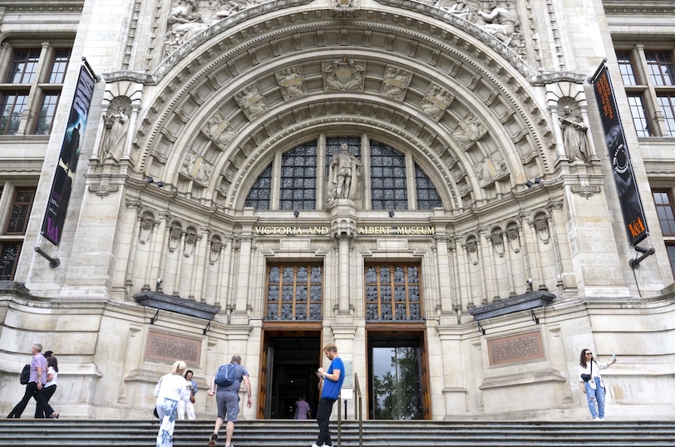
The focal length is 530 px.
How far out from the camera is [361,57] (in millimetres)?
19100

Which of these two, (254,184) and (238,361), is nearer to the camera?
(238,361)

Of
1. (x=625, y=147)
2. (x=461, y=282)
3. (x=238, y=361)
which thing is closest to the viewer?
(x=238, y=361)

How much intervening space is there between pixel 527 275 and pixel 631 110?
27.0 ft

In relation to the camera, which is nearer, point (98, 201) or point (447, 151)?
point (98, 201)

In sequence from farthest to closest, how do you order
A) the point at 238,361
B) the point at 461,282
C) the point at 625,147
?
the point at 461,282 → the point at 625,147 → the point at 238,361

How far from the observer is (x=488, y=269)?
16941mm

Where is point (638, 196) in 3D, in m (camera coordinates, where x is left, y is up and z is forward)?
(-8.21, 0.74, 14.31)

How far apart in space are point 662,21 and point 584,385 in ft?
50.4

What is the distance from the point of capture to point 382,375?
17912 mm

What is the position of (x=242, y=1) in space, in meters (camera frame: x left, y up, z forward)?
(3.38, 7.91, 18.65)

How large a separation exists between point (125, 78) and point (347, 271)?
9.38 m

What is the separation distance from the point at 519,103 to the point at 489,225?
4.06m

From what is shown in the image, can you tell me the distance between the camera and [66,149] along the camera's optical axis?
586 inches

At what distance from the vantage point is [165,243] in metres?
16.2

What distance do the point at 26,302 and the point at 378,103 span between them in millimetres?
12914

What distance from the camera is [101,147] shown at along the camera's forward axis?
15.7 metres

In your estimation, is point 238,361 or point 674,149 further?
point 674,149

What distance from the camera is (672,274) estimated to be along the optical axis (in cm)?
1448

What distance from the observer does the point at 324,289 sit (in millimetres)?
17880

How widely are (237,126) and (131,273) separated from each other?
6569mm

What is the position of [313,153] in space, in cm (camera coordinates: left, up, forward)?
(91, 271, 2031)

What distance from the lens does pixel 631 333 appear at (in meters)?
13.5
